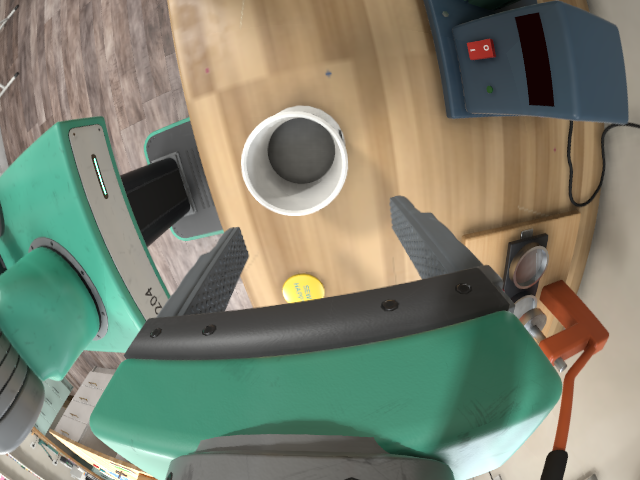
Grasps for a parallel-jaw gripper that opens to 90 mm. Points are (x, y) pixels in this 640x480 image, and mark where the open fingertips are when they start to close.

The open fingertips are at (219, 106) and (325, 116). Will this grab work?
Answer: No

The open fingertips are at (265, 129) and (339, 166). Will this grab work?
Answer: Yes

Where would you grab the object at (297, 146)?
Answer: [[264, 131], [337, 169]]

